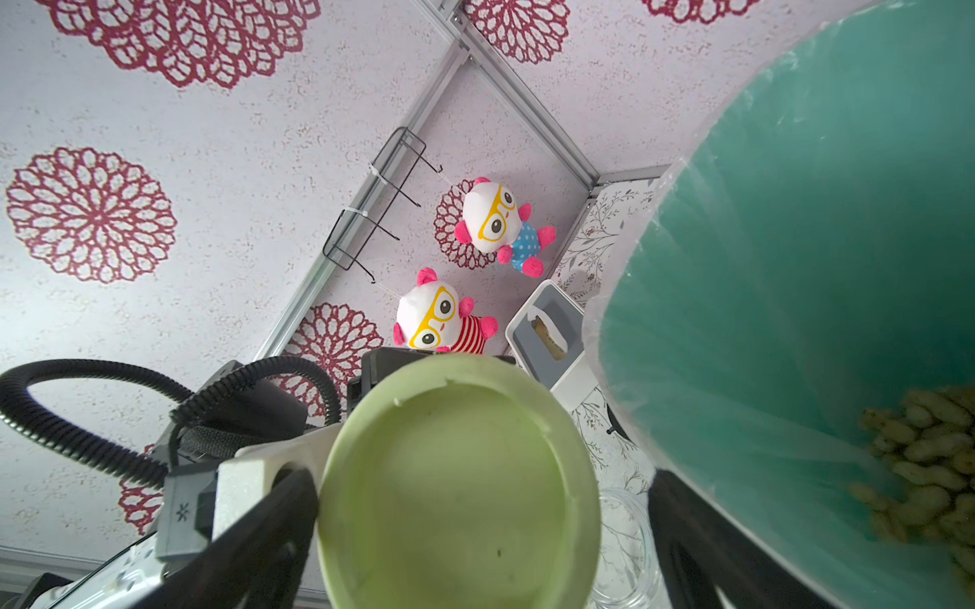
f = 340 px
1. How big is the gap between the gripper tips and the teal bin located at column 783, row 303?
~229 mm
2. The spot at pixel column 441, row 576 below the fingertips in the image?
yes
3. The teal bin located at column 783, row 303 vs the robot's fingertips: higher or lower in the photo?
higher
